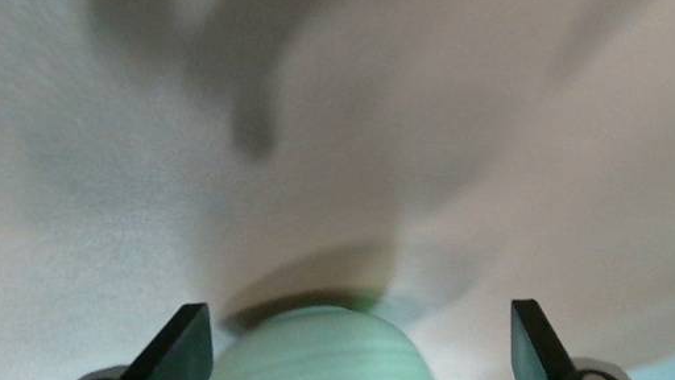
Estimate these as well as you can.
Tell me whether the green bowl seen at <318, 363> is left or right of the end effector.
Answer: left
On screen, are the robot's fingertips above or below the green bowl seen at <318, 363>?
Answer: above
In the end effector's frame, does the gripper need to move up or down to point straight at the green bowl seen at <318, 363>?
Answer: down
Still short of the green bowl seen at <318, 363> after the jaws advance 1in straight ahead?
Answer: yep
